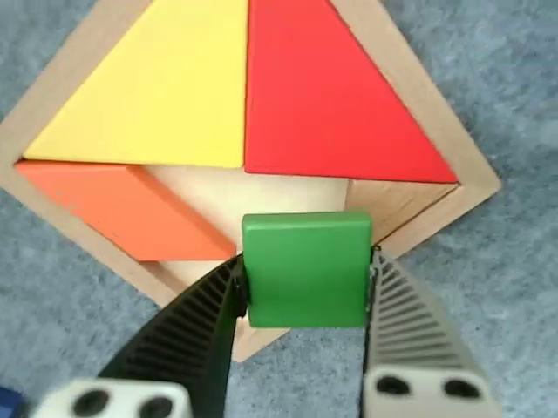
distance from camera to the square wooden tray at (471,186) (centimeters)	12.8
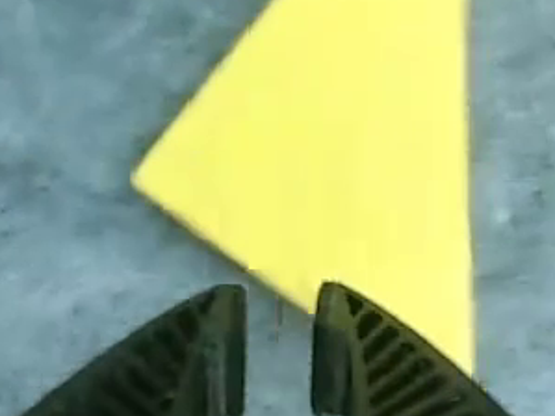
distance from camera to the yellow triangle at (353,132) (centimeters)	12.7
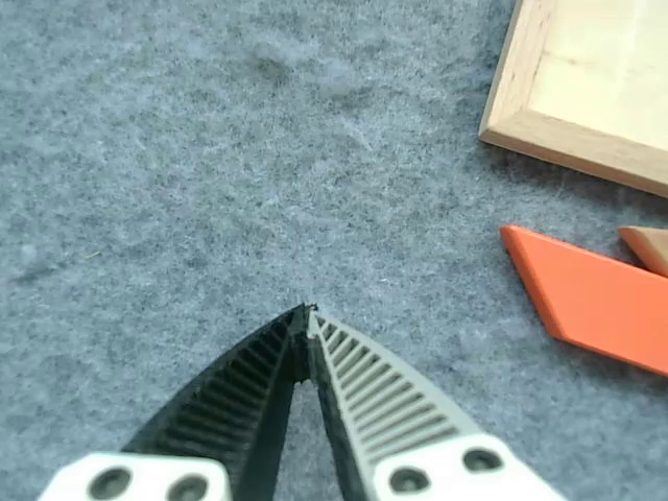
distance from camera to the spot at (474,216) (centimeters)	13.7
